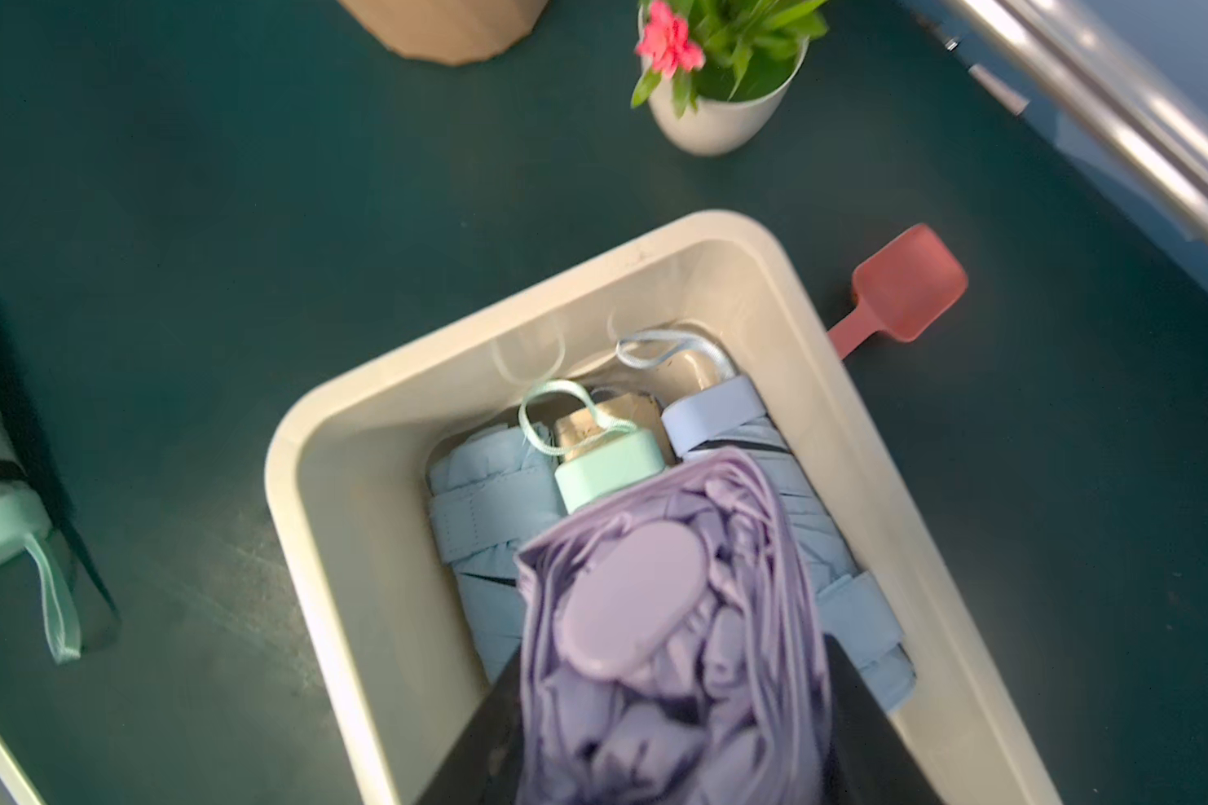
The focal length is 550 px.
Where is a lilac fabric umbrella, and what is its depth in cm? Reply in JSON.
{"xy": [674, 678], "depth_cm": 7.0}
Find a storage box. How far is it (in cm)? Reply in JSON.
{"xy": [707, 270], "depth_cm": 26.2}
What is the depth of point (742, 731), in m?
0.065
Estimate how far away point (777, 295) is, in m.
0.235
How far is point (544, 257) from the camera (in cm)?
37.6
